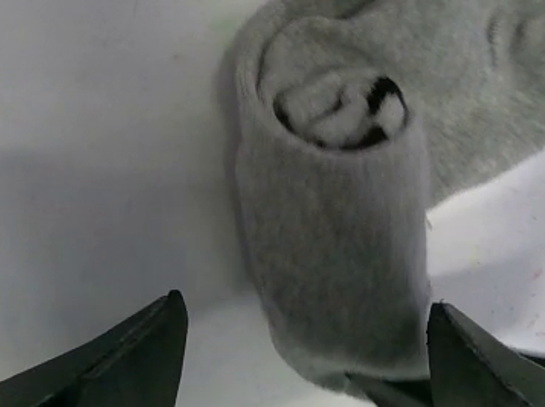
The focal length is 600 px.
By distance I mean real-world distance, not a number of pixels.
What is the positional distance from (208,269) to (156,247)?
1.7 cm

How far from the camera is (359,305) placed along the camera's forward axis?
149 mm

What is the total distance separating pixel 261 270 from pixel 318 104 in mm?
47

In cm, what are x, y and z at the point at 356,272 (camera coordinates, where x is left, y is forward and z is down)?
(-2.0, 14.3, 1.7)

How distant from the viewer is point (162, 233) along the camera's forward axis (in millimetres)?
156

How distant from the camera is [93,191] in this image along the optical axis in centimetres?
14.3

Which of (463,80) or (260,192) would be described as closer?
(260,192)

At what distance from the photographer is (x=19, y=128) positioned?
5.16 inches

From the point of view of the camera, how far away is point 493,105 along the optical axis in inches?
6.99

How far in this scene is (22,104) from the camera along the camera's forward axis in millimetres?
130

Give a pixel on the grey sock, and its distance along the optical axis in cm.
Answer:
[341,223], 13.5 cm

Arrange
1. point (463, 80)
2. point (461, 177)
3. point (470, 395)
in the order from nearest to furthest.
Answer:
point (470, 395) < point (463, 80) < point (461, 177)

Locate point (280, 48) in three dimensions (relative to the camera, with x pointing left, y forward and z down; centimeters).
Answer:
(-0.2, 14.0, -3.6)

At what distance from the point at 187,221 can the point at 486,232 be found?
0.396 feet

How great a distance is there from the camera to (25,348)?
0.487 feet

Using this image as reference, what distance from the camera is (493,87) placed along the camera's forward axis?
0.17 metres

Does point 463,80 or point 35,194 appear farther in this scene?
point 463,80

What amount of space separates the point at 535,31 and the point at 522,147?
0.131 ft
